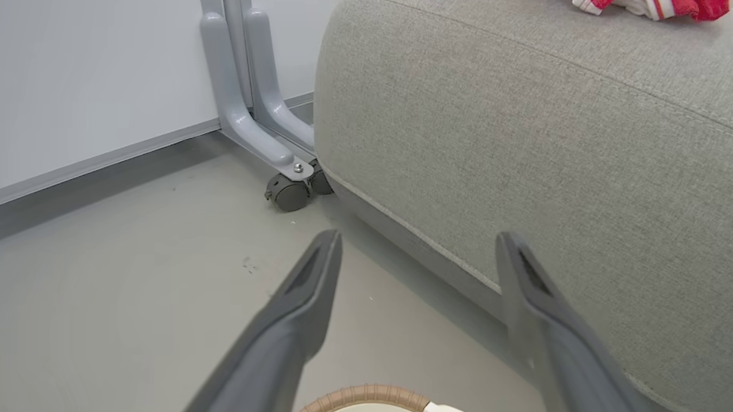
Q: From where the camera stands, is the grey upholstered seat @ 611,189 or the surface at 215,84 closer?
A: The grey upholstered seat @ 611,189
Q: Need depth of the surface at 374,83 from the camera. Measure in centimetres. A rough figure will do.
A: Around 39 centimetres
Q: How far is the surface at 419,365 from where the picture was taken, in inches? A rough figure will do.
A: Around 17 inches
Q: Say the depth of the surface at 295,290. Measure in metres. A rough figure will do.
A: Around 0.09 metres
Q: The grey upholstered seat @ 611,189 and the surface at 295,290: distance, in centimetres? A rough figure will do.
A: Around 26 centimetres
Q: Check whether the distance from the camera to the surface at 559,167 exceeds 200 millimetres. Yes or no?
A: Yes
